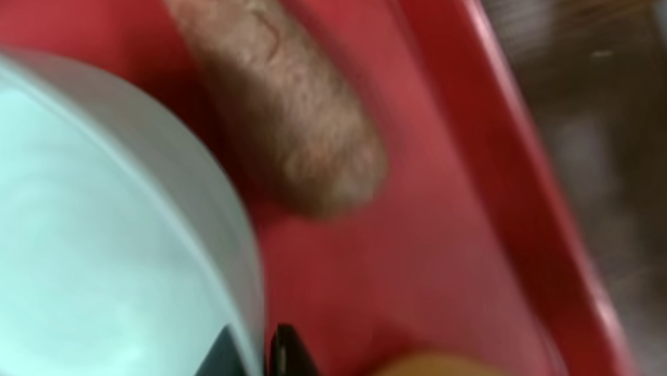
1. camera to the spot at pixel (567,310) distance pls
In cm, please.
Depth: 18.2 centimeters.
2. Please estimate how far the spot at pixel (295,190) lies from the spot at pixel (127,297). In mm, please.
Best guess: 47 millimeters.
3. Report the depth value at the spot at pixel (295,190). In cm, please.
Approximately 13.1 centimeters.
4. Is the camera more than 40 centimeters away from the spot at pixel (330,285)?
No.
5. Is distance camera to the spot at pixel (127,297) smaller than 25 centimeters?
Yes.
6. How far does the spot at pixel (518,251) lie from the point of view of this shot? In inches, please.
Maybe 7.2 inches.
